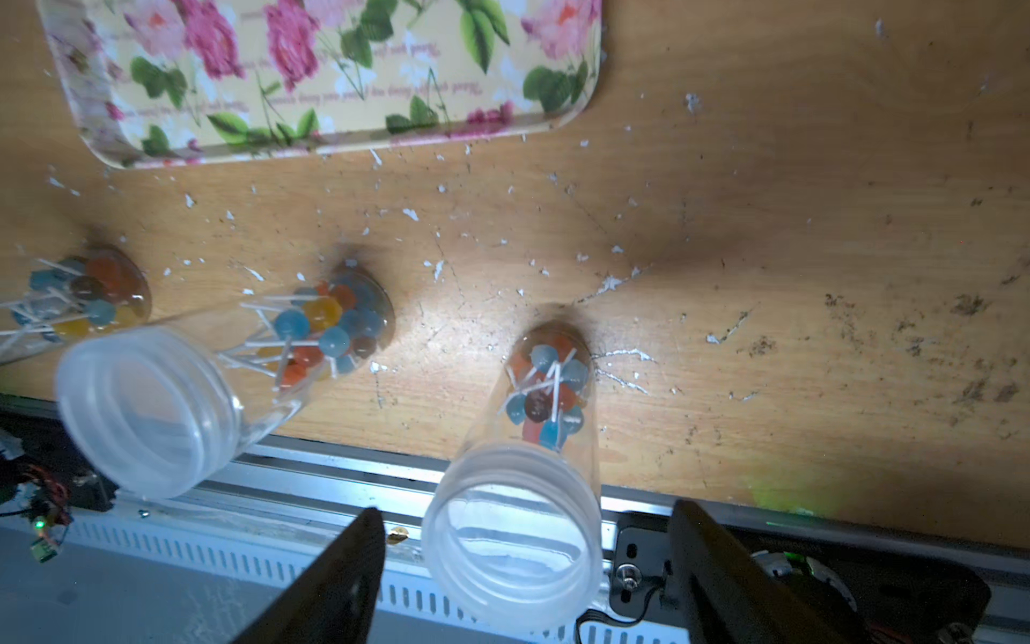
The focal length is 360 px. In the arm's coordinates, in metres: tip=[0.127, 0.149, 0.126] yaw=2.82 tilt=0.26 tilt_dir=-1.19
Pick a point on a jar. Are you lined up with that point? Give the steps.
Jar: pixel (173, 392)
Going straight down, the gripper lands at: (533, 481)
Error right in the image ≈ -0.113 m
Error up in the image ≈ 0.022 m
Image right, in the arm's axes = (cos(yaw), sin(yaw)) = (cos(2.82), sin(2.82)) = (-0.949, 0.316)
Image up, in the arm's axes = (-sin(yaw), cos(yaw)) = (-0.316, -0.949)
Move = error right × image right + error up × image up = -0.113 × (-0.949, 0.316) + 0.022 × (-0.316, -0.949) = (0.100, -0.057) m
Goal = tip + move = (0.127, 0.149) + (0.100, -0.057) = (0.227, 0.092) m
Length of the move = √(0.100² + (-0.057)²) = 0.115 m
Lined up (within 0.02 m)? 0.115 ≥ 0.02, so no
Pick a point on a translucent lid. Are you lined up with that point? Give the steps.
Translucent lid: pixel (509, 578)
Going straight down, the gripper lands at: (533, 481)
Error right in the image ≈ -0.006 m
Error up in the image ≈ -0.029 m
Image right, in the arm's axes = (cos(yaw), sin(yaw)) = (cos(2.82), sin(2.82)) = (-0.949, 0.316)
Image up, in the arm's axes = (-sin(yaw), cos(yaw)) = (-0.316, -0.949)
Move = error right × image right + error up × image up = -0.006 × (-0.949, 0.316) + (-0.029) × (-0.316, -0.949) = (0.015, 0.026) m
Goal = tip + move = (0.127, 0.149) + (0.015, 0.026) = (0.142, 0.175) m
Length of the move = √(0.015² + 0.026²) = 0.030 m
Lined up (within 0.02 m)? 0.030 ≥ 0.02, so no
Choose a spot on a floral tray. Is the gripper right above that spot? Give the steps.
Floral tray: pixel (195, 81)
Going straight down, the gripper lands at: (533, 481)
Error right in the image ≈ -0.205 m
Error up in the image ≈ 0.138 m
Image right, in the arm's axes = (cos(yaw), sin(yaw)) = (cos(2.82), sin(2.82)) = (-0.949, 0.316)
Image up, in the arm's axes = (-sin(yaw), cos(yaw)) = (-0.316, -0.949)
Move = error right × image right + error up × image up = -0.205 × (-0.949, 0.316) + 0.138 × (-0.316, -0.949) = (0.151, -0.196) m
Goal = tip + move = (0.127, 0.149) + (0.151, -0.196) = (0.278, -0.047) m
Length of the move = √(0.151² + (-0.196)²) = 0.247 m
Lined up (within 0.02 m)? 0.247 ≥ 0.02, so no
